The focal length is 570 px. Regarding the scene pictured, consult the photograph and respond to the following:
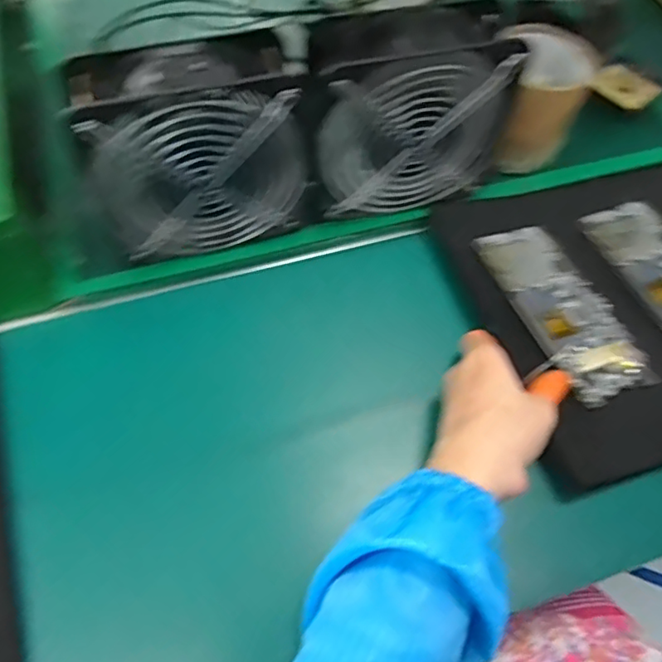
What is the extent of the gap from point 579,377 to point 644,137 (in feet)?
0.946

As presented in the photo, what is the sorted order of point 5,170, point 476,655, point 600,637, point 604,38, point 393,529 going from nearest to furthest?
1. point 393,529
2. point 476,655
3. point 5,170
4. point 600,637
5. point 604,38

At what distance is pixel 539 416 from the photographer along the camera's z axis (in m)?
0.350

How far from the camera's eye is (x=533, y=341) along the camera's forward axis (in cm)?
41.4

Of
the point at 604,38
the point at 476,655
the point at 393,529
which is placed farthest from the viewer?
the point at 604,38

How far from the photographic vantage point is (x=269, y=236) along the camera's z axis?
0.465 meters

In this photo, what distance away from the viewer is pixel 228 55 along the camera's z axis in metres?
0.360

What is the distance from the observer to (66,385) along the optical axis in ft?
1.441

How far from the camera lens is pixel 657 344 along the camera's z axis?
428mm

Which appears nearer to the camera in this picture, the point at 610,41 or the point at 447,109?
the point at 447,109

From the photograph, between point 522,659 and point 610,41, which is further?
point 610,41

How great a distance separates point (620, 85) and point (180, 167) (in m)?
0.447

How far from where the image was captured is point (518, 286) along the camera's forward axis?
1.431 ft

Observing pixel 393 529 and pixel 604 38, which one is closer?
pixel 393 529

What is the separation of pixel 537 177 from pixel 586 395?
8.35 inches

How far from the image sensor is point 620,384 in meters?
0.405

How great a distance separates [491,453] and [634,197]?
30.6cm

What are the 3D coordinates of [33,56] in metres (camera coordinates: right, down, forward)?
(-0.317, -0.292, 0.603)

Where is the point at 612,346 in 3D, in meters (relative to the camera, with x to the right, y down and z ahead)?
(0.209, 0.011, 0.420)

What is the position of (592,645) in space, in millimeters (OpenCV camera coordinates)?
(196, 235, 423)

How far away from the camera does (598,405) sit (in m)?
0.390

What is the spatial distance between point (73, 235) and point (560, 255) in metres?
0.385
